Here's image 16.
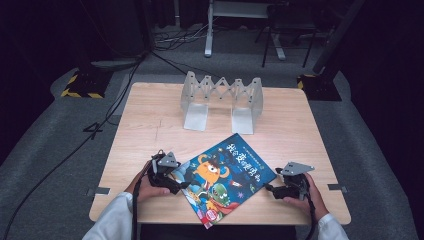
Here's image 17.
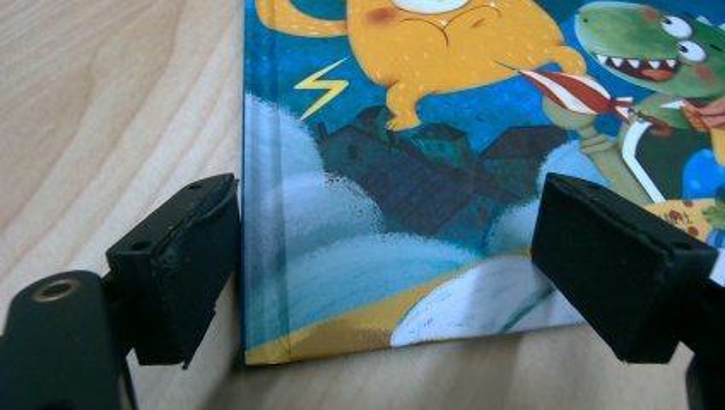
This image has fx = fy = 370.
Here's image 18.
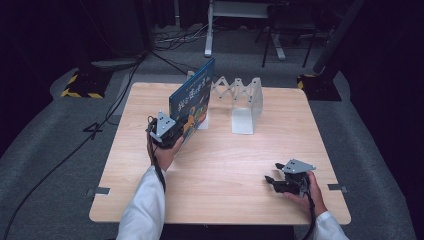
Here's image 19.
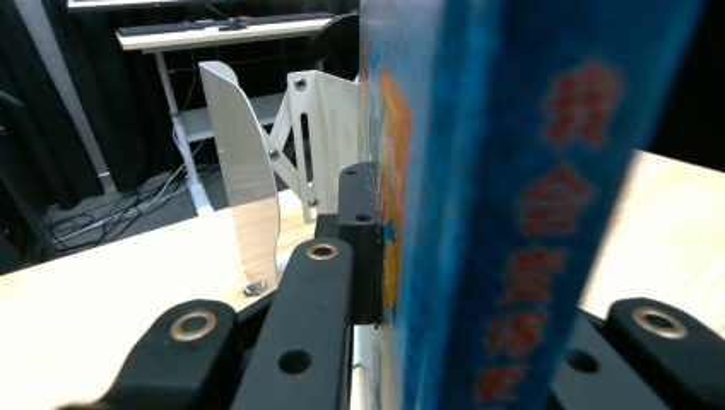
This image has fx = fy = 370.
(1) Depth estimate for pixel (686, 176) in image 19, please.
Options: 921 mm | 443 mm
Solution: 443 mm
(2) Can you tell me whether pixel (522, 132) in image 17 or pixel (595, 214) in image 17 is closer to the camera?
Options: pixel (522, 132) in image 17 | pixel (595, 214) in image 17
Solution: pixel (595, 214) in image 17
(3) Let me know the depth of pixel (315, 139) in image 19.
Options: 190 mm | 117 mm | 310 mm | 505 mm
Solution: 310 mm
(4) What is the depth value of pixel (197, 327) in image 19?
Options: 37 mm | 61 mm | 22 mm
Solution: 61 mm
